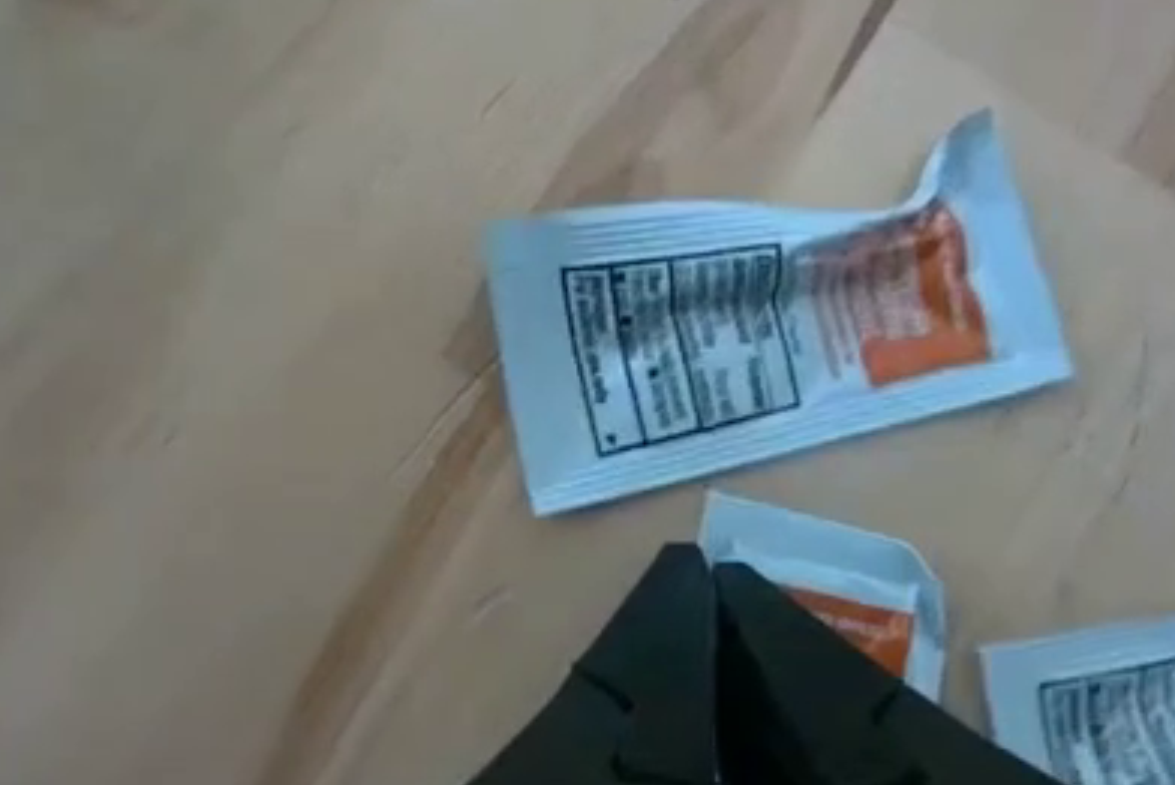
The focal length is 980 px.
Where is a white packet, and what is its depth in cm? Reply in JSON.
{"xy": [734, 332], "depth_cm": 8.8}
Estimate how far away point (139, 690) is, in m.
0.087
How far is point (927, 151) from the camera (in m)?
0.087
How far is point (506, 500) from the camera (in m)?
0.087
